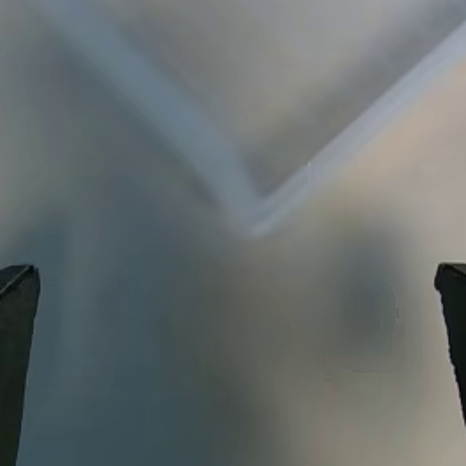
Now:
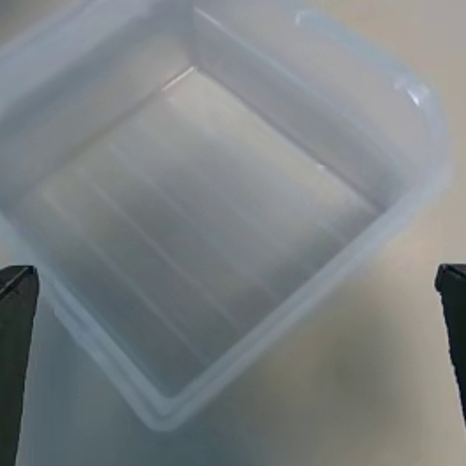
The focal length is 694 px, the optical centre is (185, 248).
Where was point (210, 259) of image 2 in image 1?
[277, 51]
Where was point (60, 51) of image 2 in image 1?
out of view
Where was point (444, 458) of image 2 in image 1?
out of view
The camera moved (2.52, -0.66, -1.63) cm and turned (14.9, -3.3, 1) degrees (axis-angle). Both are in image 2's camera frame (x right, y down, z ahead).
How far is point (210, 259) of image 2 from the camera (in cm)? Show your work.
Match in image 1: (277, 51)
Lens distortion: small
With the camera's turn undone = (277, 51) rotated by (-14.9, 3.3, -1) degrees = (312, 234)
Parallax in x = 312 − 210 = 102 px
Pixels from centre = 312 − 185 = 127 px
Depth = (focal length × move right − pixels from centre × move ahead) ÷ parallax = (694 × 2.52 − 127 × (-1.63)) ÷ 102 = (1748.88 − (-207.01)) ÷ 102 = 1955.89 ÷ 102 = 19.2 cm
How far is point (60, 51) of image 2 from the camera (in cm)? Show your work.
Match in image 1: out of view, so can't triangulate
Depth by eye ≈ 21.3 cm
